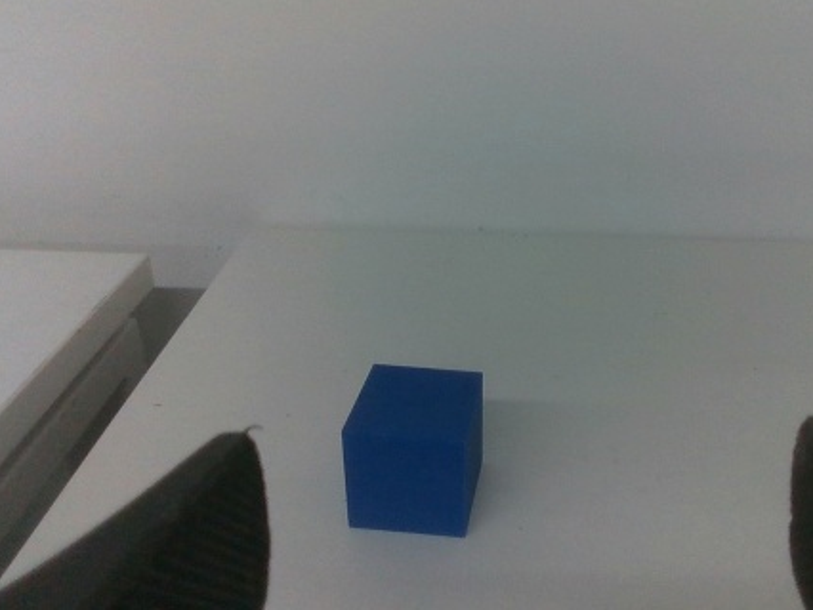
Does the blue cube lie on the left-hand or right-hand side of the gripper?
Left.
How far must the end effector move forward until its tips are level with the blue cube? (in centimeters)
19.2 centimetres.
